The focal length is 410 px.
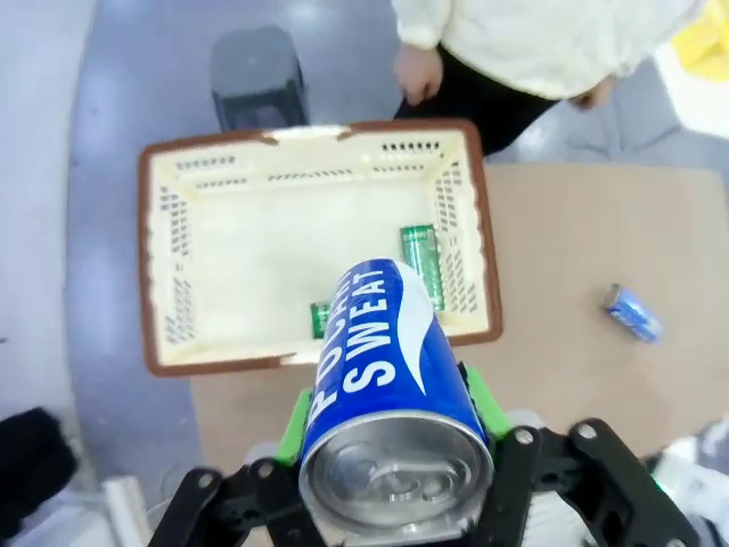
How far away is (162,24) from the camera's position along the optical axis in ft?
4.822

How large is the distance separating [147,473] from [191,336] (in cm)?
119.3

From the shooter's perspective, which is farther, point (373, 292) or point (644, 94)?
point (644, 94)

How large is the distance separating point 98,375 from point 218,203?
116.3cm

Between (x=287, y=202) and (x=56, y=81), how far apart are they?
1540mm

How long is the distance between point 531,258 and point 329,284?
335 millimetres

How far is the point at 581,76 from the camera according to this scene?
0.555 meters

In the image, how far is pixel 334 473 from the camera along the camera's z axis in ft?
0.329

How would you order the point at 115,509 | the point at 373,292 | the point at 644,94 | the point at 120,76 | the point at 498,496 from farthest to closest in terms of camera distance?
the point at 644,94
the point at 120,76
the point at 115,509
the point at 373,292
the point at 498,496

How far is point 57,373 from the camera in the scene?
4.036 feet

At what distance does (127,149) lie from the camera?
140.5cm

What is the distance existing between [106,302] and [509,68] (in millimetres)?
1486

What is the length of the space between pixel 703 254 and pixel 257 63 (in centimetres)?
141.9

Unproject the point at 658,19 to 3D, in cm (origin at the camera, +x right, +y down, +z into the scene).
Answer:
(43.1, -38.1, 40.6)

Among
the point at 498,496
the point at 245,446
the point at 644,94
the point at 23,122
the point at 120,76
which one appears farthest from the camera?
the point at 644,94

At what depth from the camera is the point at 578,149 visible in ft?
5.358

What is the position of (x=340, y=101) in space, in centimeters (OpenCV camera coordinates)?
(-9.6, -68.2, 149.0)

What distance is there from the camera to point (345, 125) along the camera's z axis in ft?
1.419

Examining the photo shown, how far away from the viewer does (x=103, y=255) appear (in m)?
1.356

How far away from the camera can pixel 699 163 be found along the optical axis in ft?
5.608

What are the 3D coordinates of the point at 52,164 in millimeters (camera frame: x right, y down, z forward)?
(-1265, -466, 1292)

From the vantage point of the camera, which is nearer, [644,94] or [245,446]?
[245,446]

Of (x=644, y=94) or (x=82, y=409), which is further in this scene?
(x=644, y=94)
